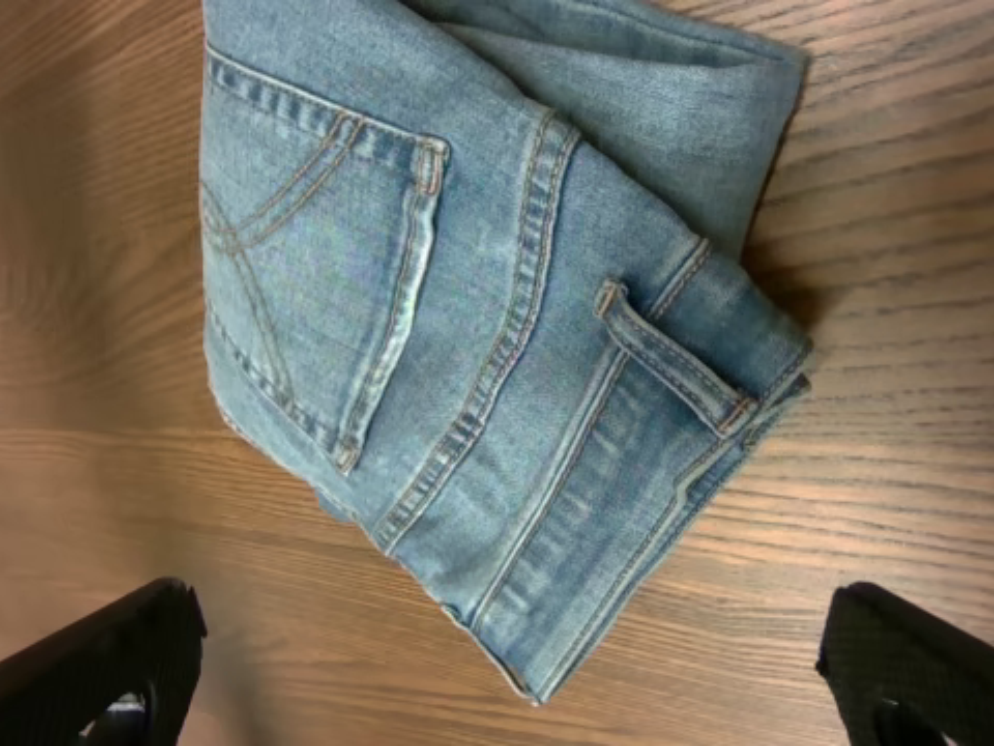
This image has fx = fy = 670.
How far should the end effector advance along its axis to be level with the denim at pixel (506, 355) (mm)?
125
